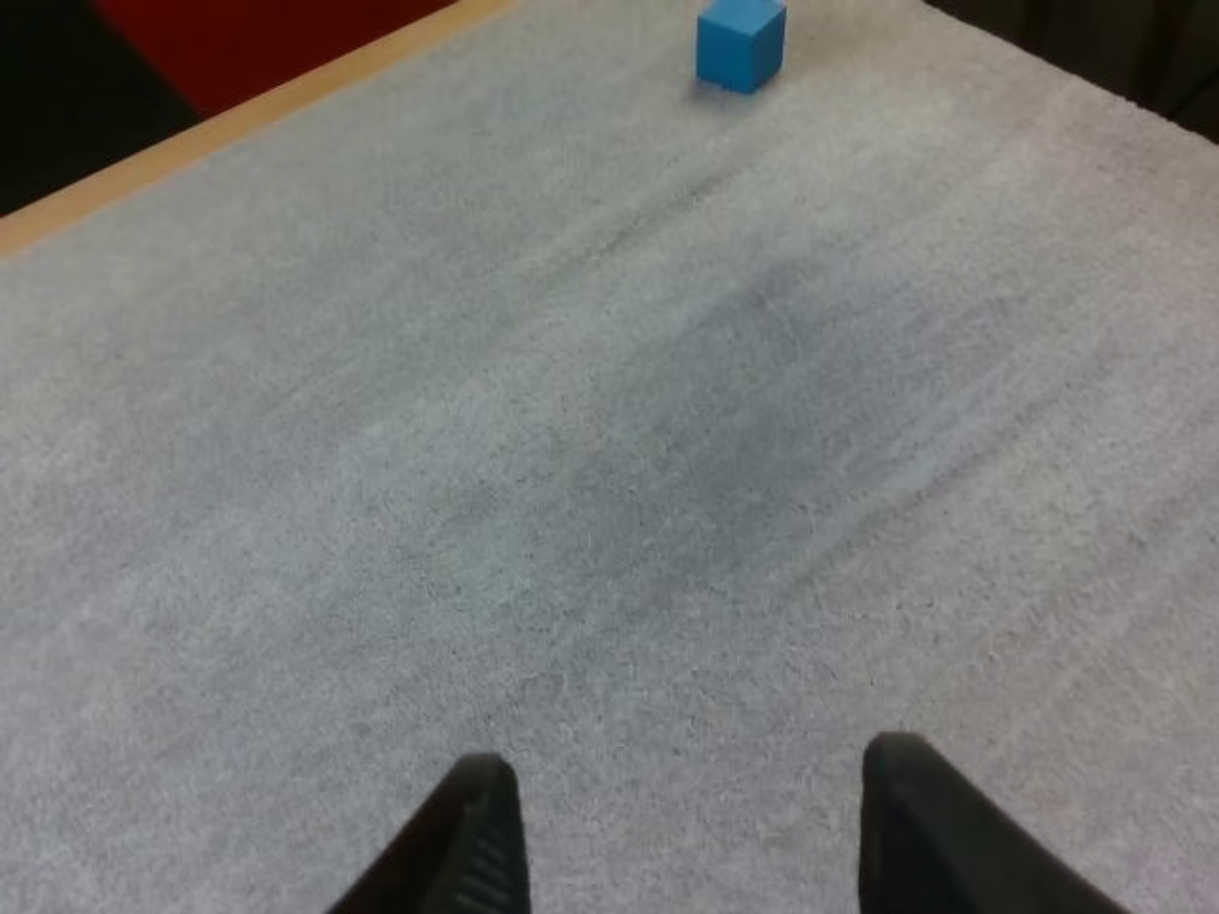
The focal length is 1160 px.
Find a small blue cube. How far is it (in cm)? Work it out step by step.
Position in the image: (739, 42)
Opposite edges: (696, 46), (783, 46)
Apparent span = 783 - 696 = 87 px
Real span: about 5.3 cm
Distance = focal length * real span / apparent span = 1160 * 5.3 / 87 = 70.7 cm
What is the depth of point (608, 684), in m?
0.466
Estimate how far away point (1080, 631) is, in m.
0.474
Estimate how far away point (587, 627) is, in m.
0.483
